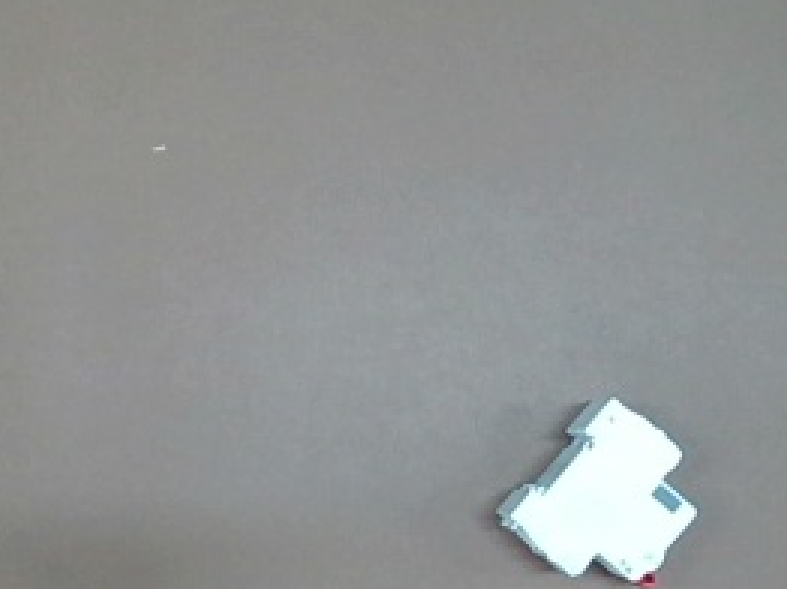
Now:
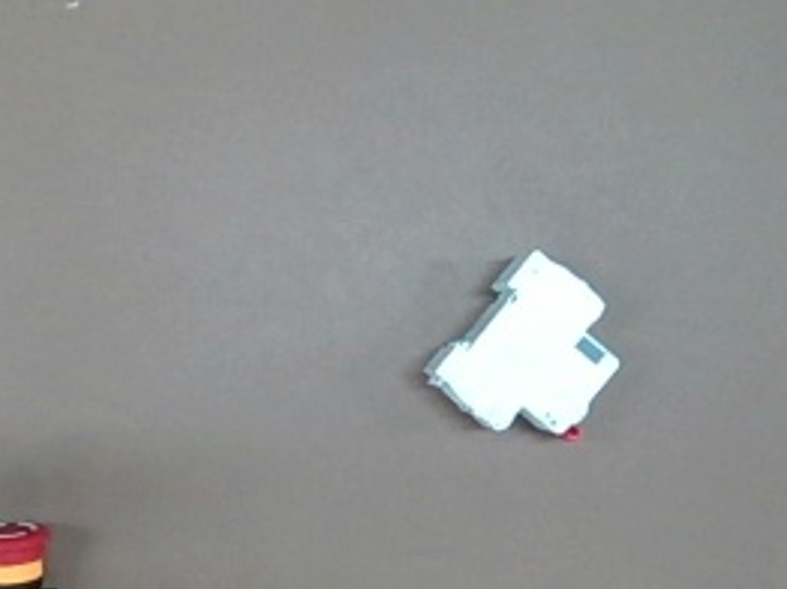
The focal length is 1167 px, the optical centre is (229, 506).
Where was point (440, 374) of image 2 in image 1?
[513, 516]
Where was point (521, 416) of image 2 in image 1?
[595, 561]
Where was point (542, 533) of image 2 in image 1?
out of view
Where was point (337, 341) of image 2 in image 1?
[411, 479]
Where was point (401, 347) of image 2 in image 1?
[474, 487]
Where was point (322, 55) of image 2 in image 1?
[403, 201]
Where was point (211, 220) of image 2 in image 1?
[289, 358]
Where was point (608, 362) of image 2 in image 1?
[684, 510]
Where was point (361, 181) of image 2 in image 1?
[438, 324]
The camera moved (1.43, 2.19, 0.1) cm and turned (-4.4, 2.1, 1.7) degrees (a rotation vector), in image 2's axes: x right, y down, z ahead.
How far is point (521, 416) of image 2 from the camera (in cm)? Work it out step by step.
Same point in image 1: (595, 561)
Lens distortion: small
Without the rotation = (595, 561) rotated by (4.4, -2.1, -1.7) degrees = (549, 461)
Shift in y = 461 - 416 = 45 px
Pixels from centre = 461 - 506 = -45 px
Depth = (focal length · move down - pixels from centre · move ahead) / shift = (1167 · 2.19 - (-45) · 0.1) / 45 = (2555.73 - (-4.5)) / 45 = 2560.23 / 45 = 56.9 cm
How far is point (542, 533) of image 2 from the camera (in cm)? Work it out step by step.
Same point in image 1: out of view, so can't triangulate
Depth ≈ 58.4 cm
